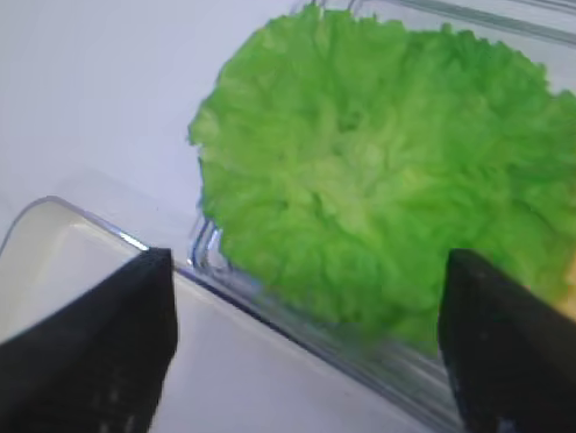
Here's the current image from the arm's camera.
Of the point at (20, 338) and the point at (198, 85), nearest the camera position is the point at (20, 338).
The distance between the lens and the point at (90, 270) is 32.9 cm.
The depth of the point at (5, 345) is 8.2 cm.
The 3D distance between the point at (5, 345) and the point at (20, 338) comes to 0.2 cm.
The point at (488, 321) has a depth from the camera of 9.4 cm.
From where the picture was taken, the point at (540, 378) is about 7.5 cm away.
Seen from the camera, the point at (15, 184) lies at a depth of 37.4 cm.
